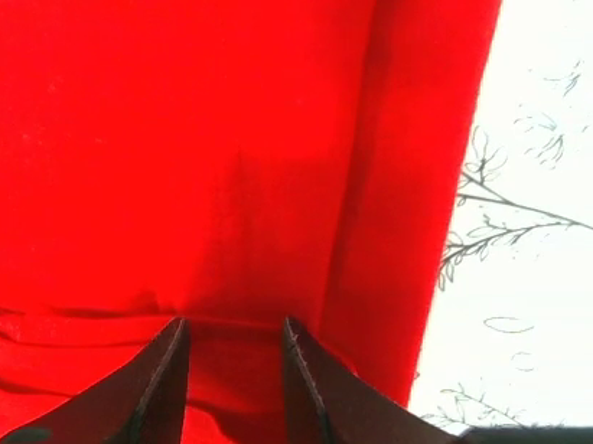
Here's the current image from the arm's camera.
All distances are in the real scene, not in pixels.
**What's the as-the-crow-flies distance from the spot at 499,265 to the spot at 211,340? A rough figure will do.**
8 centimeters

**How far is the spot at 271,72 from me, looking through this camera? A rough figure will do.**
13 centimeters

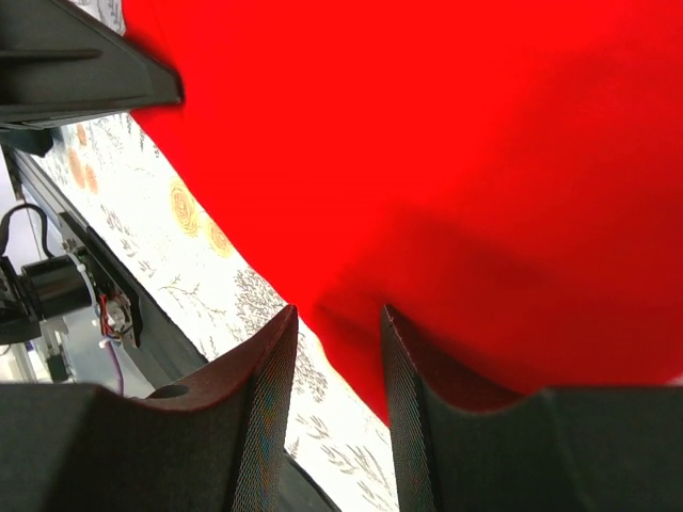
**What's the as-the-crow-flies distance from the spot at 240,107 to the spot at 591,321? A rough figure will do.**
15 centimeters

**How far is the spot at 609,303 from me, looking through this camera? A rough figure will do.**
10 centimeters

